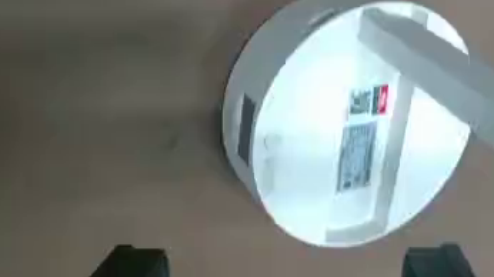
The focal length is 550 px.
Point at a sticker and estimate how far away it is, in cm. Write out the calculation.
Position in the image: (356, 154)
Endpoints: (352, 189), (360, 124)
Size in pixels = √((360 - 352)² + (189 - 124)²) = 65 px
Actual size ≈ 3.2 cm
Depth = focal length · actual size / size in pixels = 550 · 3.2 / 65 = 27.1 cm
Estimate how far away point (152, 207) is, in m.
0.245
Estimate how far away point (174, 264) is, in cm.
25.9
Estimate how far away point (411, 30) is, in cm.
21.1
